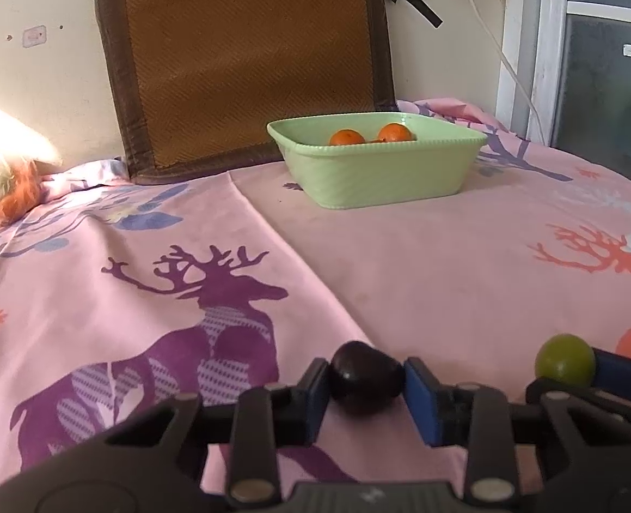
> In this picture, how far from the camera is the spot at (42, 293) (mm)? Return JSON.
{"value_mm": 231}
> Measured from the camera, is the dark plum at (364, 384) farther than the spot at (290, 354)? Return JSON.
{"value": false}
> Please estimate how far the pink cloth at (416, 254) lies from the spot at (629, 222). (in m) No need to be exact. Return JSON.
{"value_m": 0.23}
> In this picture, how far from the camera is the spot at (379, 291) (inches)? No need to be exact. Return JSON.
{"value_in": 9}
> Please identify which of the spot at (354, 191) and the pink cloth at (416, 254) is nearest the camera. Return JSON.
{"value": "pink cloth at (416, 254)"}
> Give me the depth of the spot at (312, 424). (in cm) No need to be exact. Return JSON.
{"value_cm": 11}
